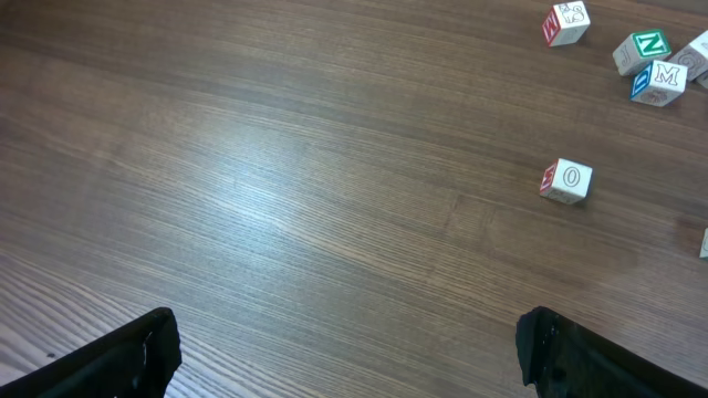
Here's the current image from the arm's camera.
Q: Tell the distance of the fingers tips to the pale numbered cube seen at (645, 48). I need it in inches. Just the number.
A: 17.5
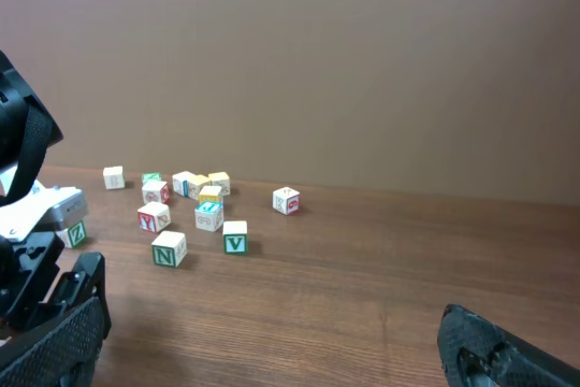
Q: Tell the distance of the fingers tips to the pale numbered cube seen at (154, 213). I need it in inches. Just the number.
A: 16.2
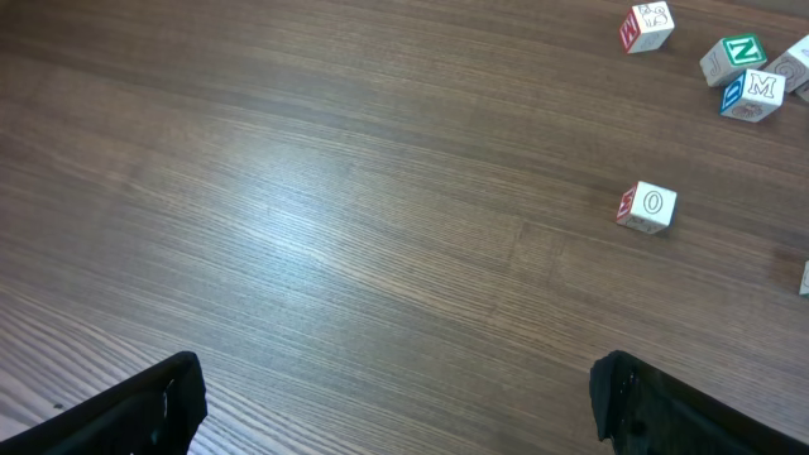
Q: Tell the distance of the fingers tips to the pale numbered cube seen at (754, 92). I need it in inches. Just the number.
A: 16.2
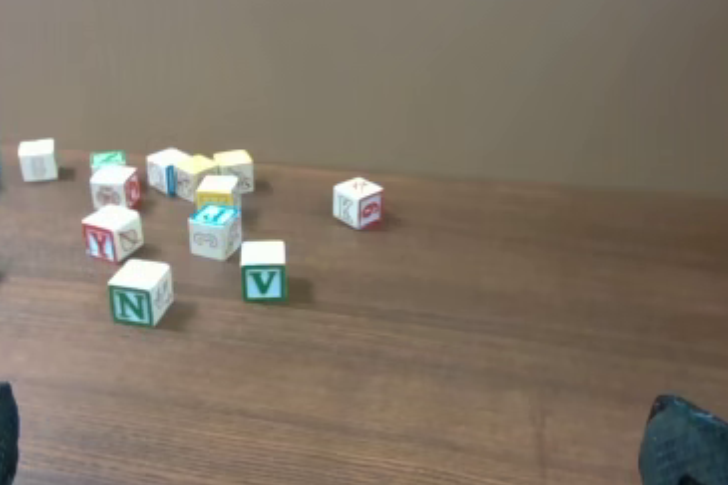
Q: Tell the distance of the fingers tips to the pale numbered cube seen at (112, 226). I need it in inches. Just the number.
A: 16.3
